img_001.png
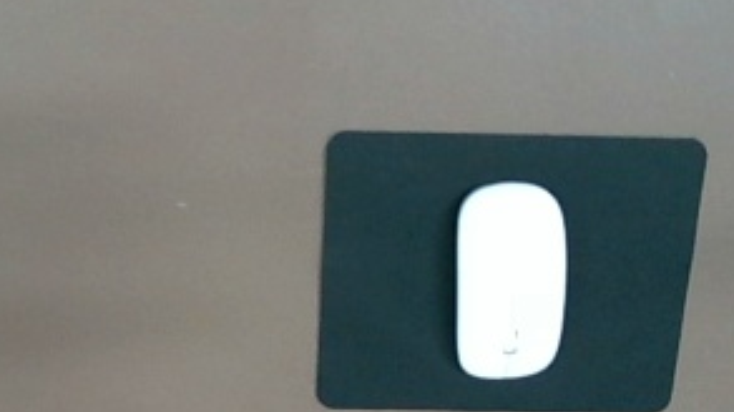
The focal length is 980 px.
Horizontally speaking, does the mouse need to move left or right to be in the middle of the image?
left

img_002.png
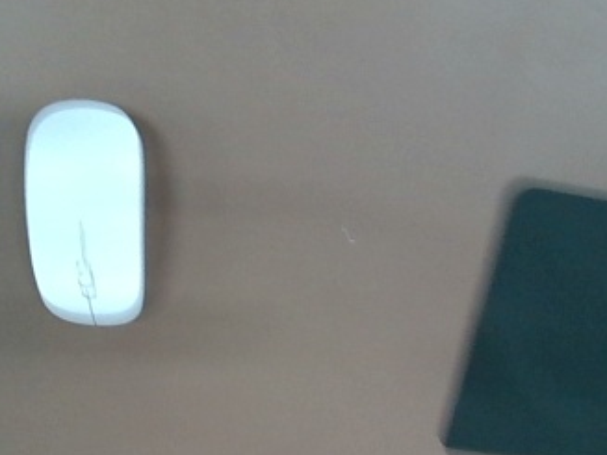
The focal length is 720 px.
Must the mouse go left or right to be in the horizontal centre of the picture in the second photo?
right

